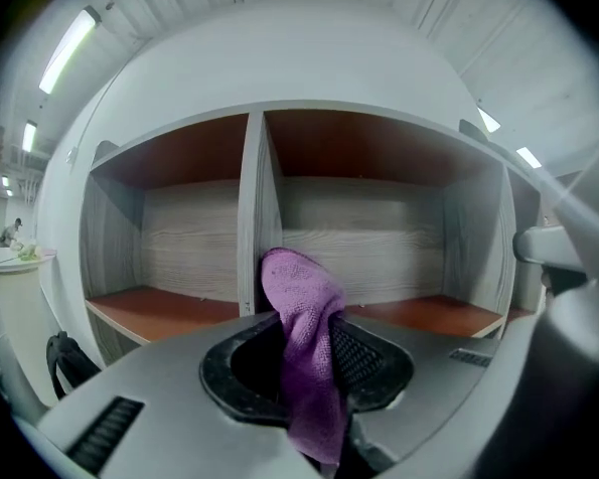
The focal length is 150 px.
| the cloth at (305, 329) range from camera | 7.8 cm |
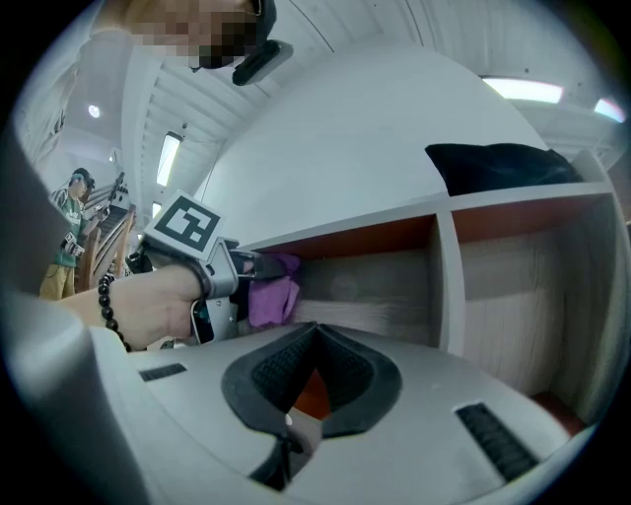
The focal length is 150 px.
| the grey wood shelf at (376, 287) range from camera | 23.8 cm |
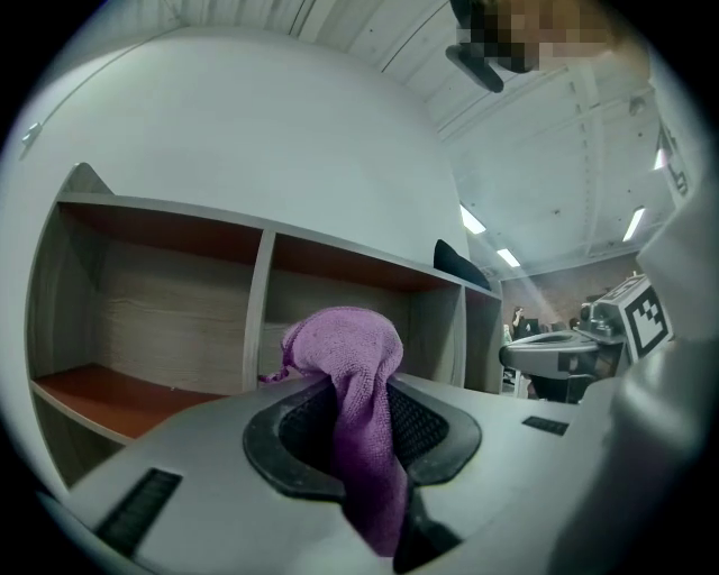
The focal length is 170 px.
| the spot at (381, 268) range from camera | 23.0 cm |
